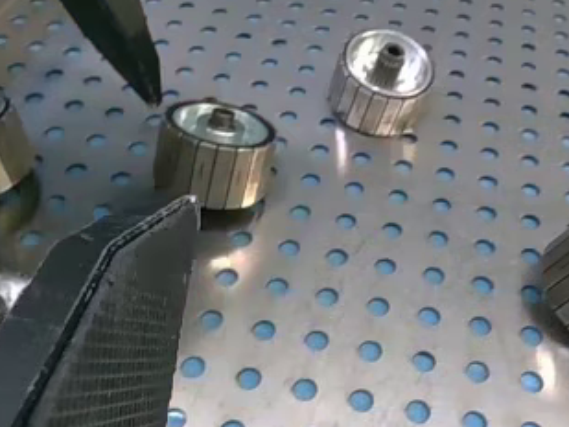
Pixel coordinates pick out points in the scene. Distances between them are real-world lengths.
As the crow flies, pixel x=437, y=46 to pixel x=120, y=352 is 26.2 centimeters.
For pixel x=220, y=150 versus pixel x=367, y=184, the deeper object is pixel x=367, y=184.
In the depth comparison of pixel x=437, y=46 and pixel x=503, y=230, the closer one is pixel x=503, y=230.
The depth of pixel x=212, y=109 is 23.3 centimeters.
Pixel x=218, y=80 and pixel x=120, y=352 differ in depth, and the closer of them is pixel x=120, y=352.
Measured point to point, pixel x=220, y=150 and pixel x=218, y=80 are 7.8 centimeters apart.
